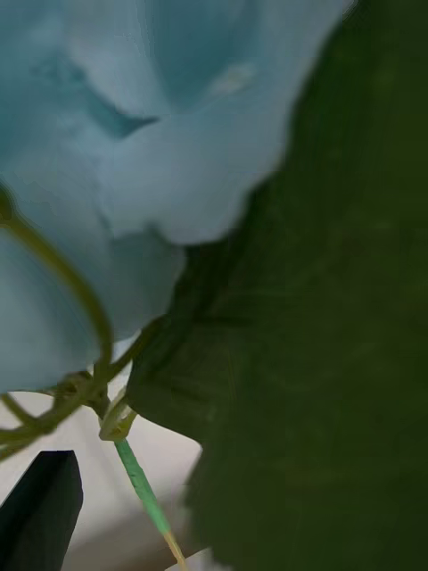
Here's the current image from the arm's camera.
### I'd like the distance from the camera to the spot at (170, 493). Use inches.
7.1 in

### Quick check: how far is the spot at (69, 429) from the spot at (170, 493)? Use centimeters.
6.7 cm

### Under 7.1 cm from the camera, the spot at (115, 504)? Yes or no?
No

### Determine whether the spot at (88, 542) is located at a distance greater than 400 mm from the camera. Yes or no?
No

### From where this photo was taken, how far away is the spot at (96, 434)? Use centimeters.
15.8 cm

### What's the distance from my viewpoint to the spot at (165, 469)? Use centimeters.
17.5 cm

